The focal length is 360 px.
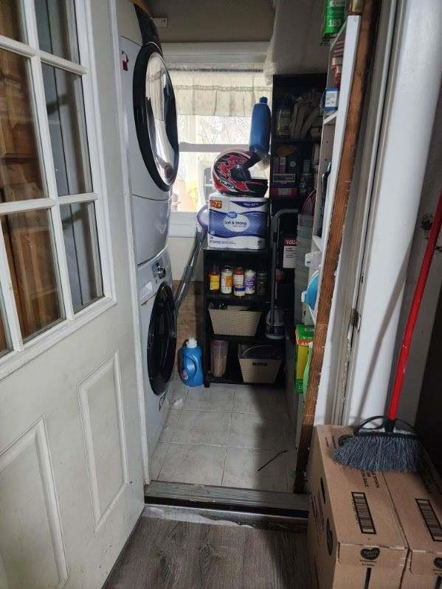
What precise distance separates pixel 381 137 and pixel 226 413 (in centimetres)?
169

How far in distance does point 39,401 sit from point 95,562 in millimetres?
671

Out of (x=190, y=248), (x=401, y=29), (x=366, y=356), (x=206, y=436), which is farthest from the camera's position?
(x=190, y=248)

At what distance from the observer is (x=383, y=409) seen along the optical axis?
1.18 meters

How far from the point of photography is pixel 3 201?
31.5 inches

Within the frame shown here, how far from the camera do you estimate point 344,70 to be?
1055 millimetres

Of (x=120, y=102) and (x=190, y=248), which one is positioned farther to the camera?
(x=190, y=248)

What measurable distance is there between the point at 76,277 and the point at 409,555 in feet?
3.72

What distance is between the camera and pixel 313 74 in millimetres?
2018

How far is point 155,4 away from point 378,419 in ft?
8.17

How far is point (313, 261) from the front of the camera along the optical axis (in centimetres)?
146

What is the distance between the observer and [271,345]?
2.34 meters

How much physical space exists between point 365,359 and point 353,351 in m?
0.04

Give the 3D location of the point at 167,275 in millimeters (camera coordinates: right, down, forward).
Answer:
(-277, -100, 1895)

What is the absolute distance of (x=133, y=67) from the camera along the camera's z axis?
1337 millimetres

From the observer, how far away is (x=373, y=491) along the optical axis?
1009 millimetres

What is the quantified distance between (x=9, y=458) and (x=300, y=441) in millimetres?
1019

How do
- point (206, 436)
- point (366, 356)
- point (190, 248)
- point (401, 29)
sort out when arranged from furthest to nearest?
point (190, 248) → point (206, 436) → point (366, 356) → point (401, 29)

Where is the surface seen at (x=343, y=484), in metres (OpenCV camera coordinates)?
(0.35, 0.54, 1.03)

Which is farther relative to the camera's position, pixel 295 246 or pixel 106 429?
pixel 295 246

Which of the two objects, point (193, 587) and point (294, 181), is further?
point (294, 181)

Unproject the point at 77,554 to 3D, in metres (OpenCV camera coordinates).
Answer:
(-0.41, 0.75, 1.05)

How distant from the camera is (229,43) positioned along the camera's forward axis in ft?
7.24
